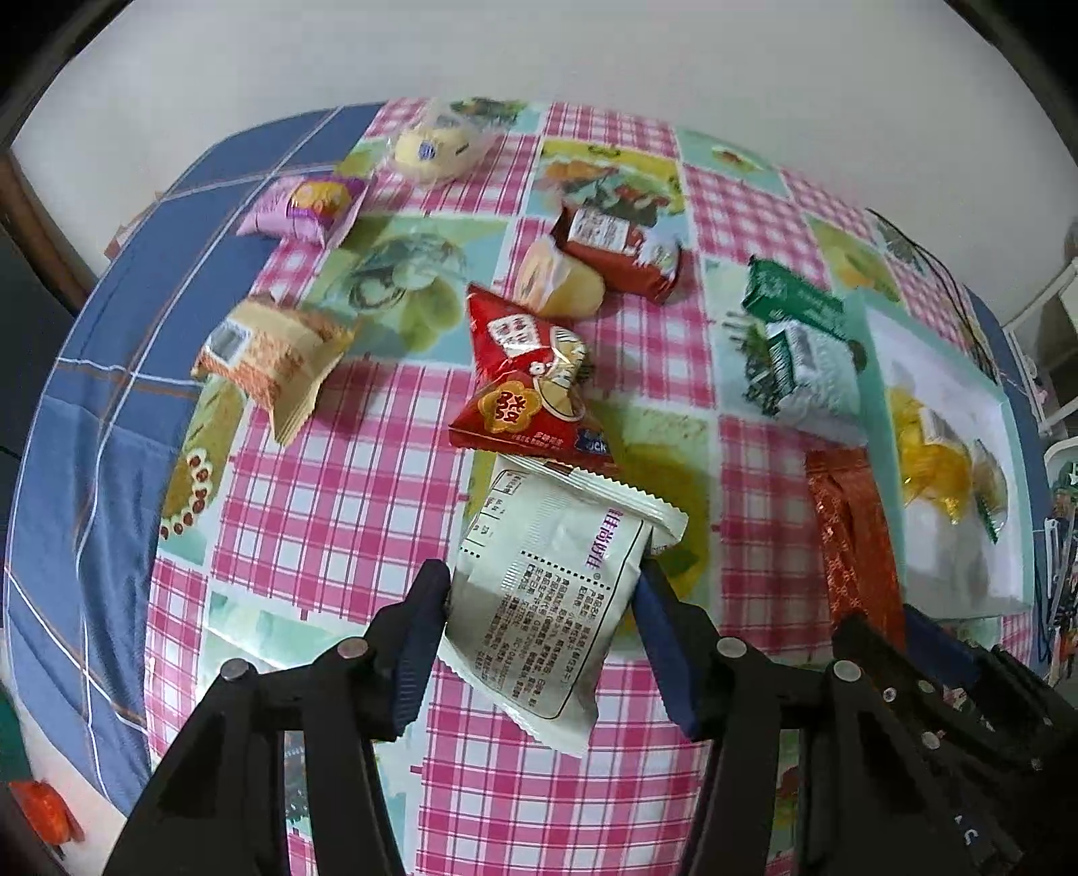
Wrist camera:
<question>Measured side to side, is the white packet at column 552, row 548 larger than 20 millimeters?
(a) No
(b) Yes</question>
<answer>(b)</answer>
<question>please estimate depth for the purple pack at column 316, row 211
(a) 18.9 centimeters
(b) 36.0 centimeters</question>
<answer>(a)</answer>
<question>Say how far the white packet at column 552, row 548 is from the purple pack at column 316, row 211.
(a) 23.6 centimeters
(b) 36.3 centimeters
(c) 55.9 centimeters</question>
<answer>(a)</answer>
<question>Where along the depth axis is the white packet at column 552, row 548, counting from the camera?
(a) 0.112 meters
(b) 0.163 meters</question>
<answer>(a)</answer>
